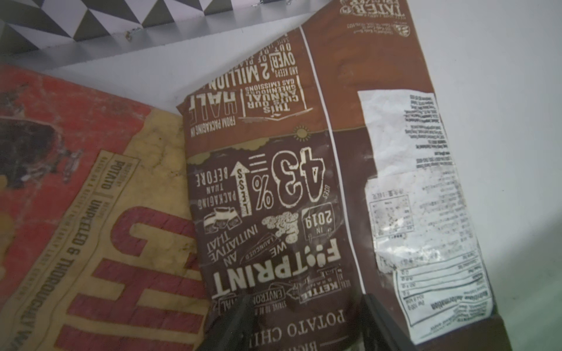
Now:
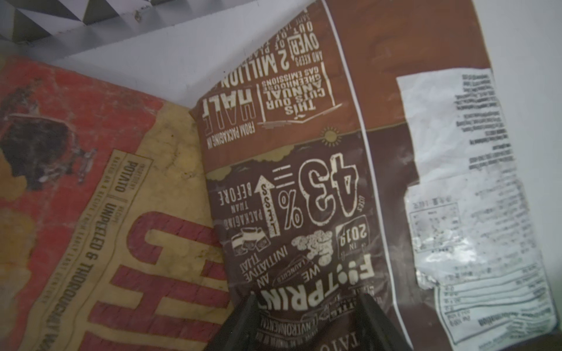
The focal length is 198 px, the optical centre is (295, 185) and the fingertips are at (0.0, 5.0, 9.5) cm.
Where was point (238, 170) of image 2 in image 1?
[217, 155]
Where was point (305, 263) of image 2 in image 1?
[273, 241]
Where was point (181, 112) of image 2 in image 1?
[169, 117]
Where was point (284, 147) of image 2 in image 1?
[260, 139]
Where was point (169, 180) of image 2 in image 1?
[155, 178]
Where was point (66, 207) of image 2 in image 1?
[50, 204]
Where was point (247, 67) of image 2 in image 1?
[233, 74]
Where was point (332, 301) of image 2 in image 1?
[302, 282]
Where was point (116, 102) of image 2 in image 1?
[104, 108]
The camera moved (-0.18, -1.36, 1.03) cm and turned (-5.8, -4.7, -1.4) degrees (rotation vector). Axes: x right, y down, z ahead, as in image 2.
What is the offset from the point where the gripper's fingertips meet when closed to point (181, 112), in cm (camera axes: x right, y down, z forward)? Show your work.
Match in image 1: (169, 117)
Lens distortion: small
Corrected for the turn = (169, 117) rotated by (5.8, 4.7, 1.4) degrees = (188, 95)
Shift in y = 95 - 112 = -17 px
Pixels from centre = 95 - 185 = -90 px
Depth = (focal length * move down - pixels from centre * move ahead) / shift = (198 * (-1.36) - (-90) * 1.03) / (-17) = (-269.28 - (-92.7)) / (-17) = -176.58 / (-17) = 10.4 cm
Right of the camera: about -6.1 cm
Down from the camera: about -3.6 cm
From the fingertips = (right, down, depth) - fingertips = (-6.1, -3.6, 10.4) - (0.0, 5.0, 9.5) = (-6.1, -8.6, 0.9) cm
Would closing now pinch that exact spot? no
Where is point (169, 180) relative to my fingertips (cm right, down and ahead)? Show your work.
Match in image 1: (155, 178)
Lens distortion: small
Corrected for the turn = (155, 178) rotated by (5.8, 4.7, 1.4) degrees = (177, 156)
Shift in y = 156 - 180 = -24 px
Pixels from centre = 156 - 185 = -29 px
Depth = (focal length * move down - pixels from centre * move ahead) / shift = (198 * (-1.36) - (-29) * 1.03) / (-24) = (-269.28 - (-29.87)) / (-24) = -239.41 / (-24) = 10.0 cm
Right of the camera = (x - centre x) * depth / focal length = (169 - 295) * 10.0 / 198 = -6.4 cm
Down from the camera = (y - centre y) * depth / focal length = (180 - 185) * 10.0 / 198 = -0.3 cm
From the fingertips = (right, down, depth) - fingertips = (-6.4, -0.3, 10.0) - (0.0, 5.0, 9.5) = (-6.4, -5.3, 0.5) cm
Would closing now pinch that exact spot? no
